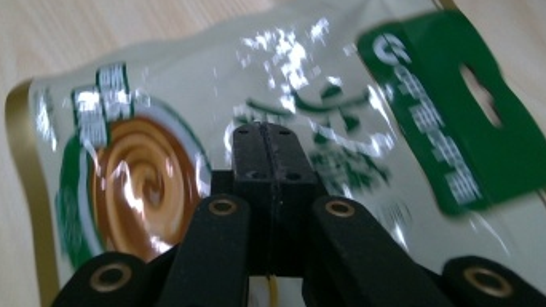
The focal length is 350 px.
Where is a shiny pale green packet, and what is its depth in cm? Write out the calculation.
Pixel: (122, 125)
Edges: (12, 144), (539, 131)
Span in pixels = sqrt((539 - 12)**2 + (144 - 131)**2) = 527 px
Actual span ~ 19.4 cm
Depth = focal length * actual span / span in pixels = 350 * 19.4 / 527 = 12.9 cm
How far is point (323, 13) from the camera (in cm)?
14.3
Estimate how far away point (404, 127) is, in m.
0.126
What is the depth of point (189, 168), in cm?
12.6
